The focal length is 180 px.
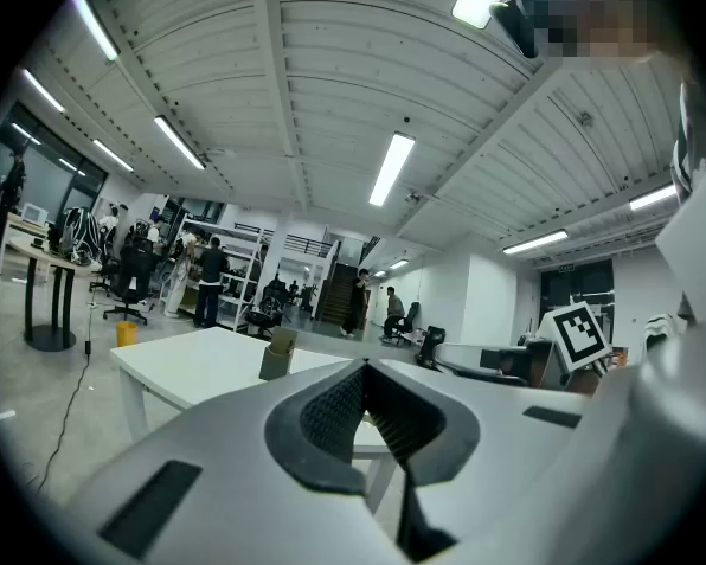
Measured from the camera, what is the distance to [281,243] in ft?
11.351

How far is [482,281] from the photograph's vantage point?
2.942 metres

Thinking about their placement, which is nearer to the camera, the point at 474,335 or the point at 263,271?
the point at 474,335

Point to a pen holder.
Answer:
[278, 354]

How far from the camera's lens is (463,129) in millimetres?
1262

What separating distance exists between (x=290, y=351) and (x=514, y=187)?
3.053 m

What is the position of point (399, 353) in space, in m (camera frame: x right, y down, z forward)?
(0.994, 1.541, 3.643)

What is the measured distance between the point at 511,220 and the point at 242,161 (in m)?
4.750

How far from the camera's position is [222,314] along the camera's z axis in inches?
124.54

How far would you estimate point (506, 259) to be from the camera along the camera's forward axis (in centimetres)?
309.1

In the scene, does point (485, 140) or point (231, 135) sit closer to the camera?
point (485, 140)

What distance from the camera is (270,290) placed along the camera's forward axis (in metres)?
3.052

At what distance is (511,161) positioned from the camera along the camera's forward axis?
54.19 inches

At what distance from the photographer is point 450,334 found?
3051mm

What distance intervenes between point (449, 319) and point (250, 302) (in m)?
3.753

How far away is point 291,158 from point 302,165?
430 millimetres

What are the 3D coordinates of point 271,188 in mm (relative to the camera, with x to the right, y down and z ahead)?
(-1628, -1841, 3133)

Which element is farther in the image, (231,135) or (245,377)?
(231,135)
